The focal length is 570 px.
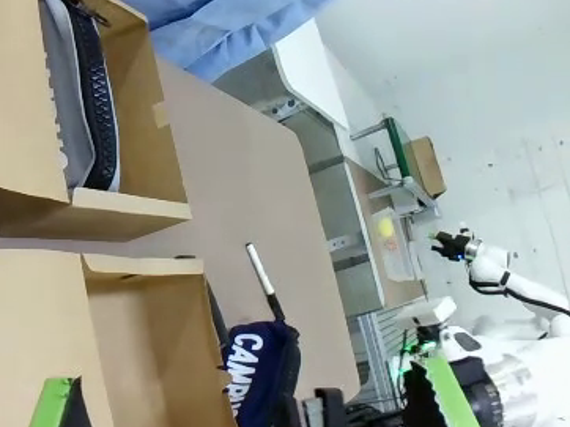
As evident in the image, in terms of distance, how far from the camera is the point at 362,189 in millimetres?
2111

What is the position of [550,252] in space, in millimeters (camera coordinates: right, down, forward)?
(1525, 211, 3034)

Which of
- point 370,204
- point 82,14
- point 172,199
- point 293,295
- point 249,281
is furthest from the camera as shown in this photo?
point 370,204

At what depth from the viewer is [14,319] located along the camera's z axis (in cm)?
32.7

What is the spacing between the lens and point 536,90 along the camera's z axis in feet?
10.568

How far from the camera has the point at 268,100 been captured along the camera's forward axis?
2.065 m

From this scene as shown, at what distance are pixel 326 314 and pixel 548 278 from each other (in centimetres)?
239.1

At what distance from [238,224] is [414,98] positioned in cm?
288.2

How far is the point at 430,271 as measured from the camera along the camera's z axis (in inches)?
123.52

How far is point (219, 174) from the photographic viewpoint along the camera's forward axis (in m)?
0.855

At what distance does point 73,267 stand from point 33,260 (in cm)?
3.7

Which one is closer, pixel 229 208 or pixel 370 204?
pixel 229 208

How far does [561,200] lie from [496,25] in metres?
1.085

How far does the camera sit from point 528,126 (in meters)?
3.205

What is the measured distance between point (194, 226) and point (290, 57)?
3.095 feet

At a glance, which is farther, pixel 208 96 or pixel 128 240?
pixel 208 96

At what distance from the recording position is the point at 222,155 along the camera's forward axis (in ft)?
2.923

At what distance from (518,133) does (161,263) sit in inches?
124.43

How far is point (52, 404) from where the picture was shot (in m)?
0.117

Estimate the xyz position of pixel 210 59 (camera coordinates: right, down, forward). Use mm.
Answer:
(-120, -255, 914)

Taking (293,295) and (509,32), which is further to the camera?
(509,32)

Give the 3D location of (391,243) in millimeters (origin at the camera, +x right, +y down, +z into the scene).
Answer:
(417, 114, 2205)

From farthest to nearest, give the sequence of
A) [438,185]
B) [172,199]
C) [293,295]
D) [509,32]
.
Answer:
1. [509,32]
2. [438,185]
3. [293,295]
4. [172,199]
